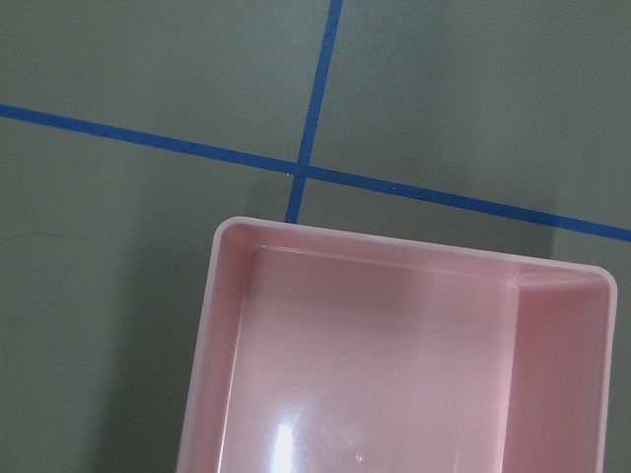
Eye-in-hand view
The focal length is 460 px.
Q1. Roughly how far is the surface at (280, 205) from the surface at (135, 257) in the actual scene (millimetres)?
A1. about 124 mm

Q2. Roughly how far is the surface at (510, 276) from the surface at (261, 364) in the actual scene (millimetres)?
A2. about 204 mm

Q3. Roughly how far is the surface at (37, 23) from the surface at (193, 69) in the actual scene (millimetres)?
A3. about 138 mm

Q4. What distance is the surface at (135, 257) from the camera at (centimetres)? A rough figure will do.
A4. about 37 cm

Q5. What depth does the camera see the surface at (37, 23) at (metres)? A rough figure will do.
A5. about 0.38 m

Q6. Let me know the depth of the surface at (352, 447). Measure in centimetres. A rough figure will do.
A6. about 35 cm

